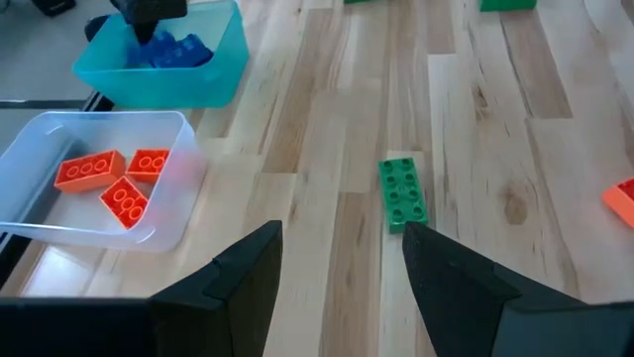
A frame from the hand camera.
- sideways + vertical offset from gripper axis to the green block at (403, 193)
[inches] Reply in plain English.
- The sideways and vertical offset from the gripper's axis to the green block at (403, 193) is 2.4 in right and 1.8 in down.
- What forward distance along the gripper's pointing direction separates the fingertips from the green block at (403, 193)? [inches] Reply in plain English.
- The forward offset of the green block at (403, 193) from the gripper's fingertips along the gripper's pointing direction is 6.0 in.
